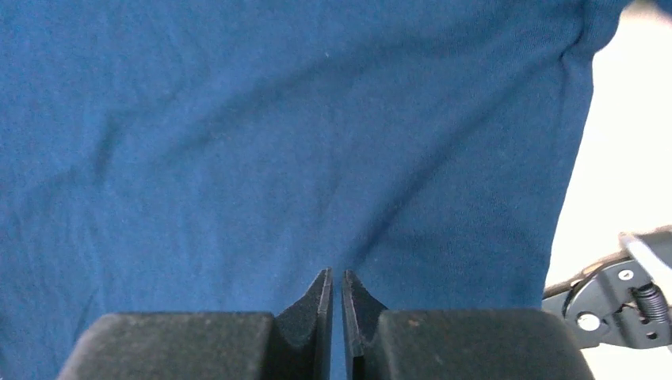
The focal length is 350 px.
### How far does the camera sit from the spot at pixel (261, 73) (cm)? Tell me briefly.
Close to 16.8 centimetres.

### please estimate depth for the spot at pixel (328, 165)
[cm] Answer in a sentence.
That's 16.8 centimetres.

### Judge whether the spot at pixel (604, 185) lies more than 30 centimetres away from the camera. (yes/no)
No

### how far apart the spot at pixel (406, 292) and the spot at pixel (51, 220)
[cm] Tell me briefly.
Looks like 25.6 centimetres.

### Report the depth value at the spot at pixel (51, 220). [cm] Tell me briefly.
About 24.6 centimetres.

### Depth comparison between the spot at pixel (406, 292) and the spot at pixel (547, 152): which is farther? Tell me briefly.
The spot at pixel (406, 292), I'd say.

